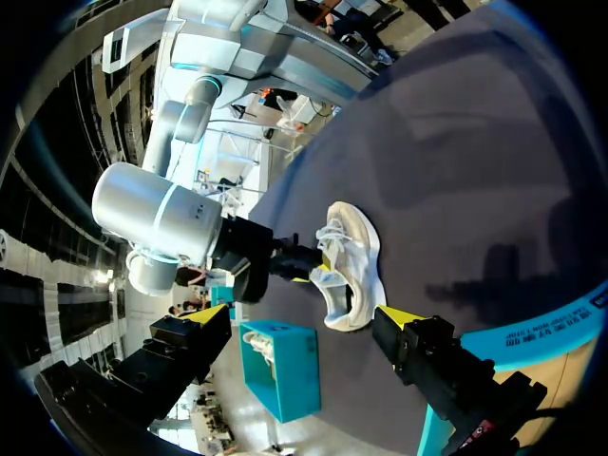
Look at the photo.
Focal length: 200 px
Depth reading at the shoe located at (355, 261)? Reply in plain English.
About 365 millimetres from the camera.
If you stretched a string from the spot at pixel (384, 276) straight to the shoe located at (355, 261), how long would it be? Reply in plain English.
Approximately 78 millimetres.
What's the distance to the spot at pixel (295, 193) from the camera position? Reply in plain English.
746 millimetres from the camera.
